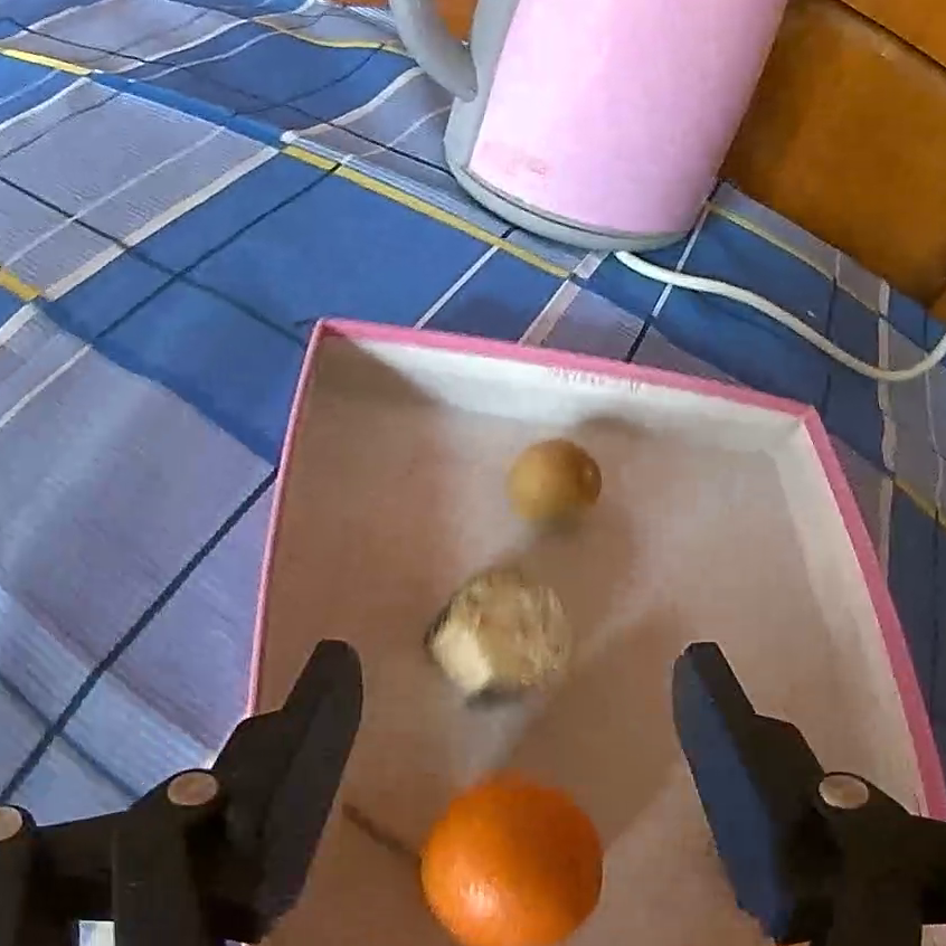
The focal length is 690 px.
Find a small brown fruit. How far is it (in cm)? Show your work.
Position in the image: (554, 478)
Edges: (508, 496), (599, 466)
Size in pixels = √((599 - 508)² + (496 - 466)²) = 96 px
Physical size ≈ 2.9 cm
Distance from the camera = focal length × physical size / size in pixels = 690 × 2.9 / 96 = 20.8 cm
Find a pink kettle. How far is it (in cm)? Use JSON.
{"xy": [604, 74], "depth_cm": 25.6}
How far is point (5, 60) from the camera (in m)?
0.329
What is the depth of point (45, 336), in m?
0.208
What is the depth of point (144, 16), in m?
0.405
